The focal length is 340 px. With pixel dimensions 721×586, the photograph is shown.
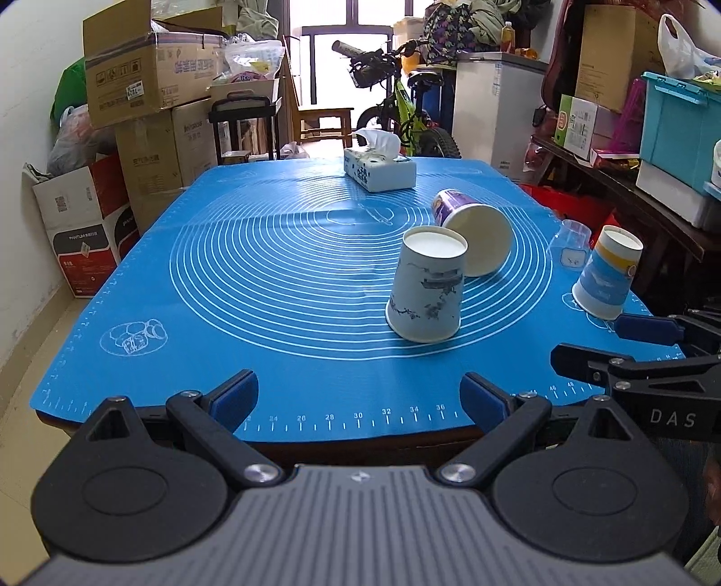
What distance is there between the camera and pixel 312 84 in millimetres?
2700

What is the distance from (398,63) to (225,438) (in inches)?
66.01

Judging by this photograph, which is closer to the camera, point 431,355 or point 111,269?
point 431,355

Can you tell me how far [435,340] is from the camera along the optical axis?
0.274m

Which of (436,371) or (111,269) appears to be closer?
(436,371)

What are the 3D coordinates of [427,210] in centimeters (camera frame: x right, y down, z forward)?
(9.9, -12.5, 49.0)

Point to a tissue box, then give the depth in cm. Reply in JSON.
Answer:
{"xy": [379, 169], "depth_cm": 52.4}

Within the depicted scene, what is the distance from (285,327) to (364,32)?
3.241 metres

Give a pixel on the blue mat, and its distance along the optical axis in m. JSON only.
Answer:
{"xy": [271, 271], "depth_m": 0.361}

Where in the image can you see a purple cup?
(473,235)

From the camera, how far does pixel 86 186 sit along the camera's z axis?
751 millimetres

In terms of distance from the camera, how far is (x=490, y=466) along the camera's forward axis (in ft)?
0.201

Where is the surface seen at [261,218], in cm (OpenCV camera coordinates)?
(-14.5, -10.8, 46.4)

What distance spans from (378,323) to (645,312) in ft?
1.084

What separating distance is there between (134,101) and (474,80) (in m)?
1.604

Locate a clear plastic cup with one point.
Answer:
(572, 241)

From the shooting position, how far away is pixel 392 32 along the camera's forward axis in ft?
7.955

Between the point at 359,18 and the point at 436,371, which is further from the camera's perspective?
the point at 359,18

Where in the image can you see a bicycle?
(406, 104)

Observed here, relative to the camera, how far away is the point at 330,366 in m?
0.255

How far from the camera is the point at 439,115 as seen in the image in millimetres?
2010

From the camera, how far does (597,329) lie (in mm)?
282
